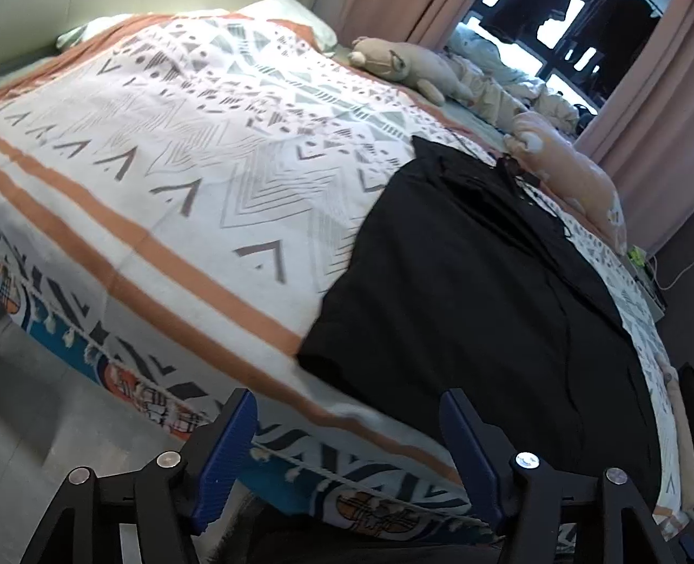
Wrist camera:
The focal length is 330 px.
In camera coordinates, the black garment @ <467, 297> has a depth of 0.286 m.
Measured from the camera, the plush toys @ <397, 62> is 1.004 m away.
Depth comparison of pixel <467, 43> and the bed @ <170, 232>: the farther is pixel <467, 43>.
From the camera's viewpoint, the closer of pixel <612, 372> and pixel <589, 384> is pixel <589, 384>.
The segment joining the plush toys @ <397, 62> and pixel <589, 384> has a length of 1.155 m.
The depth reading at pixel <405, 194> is 0.371 m.
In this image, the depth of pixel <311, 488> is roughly 0.286 m.
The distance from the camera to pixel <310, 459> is 0.230 m.
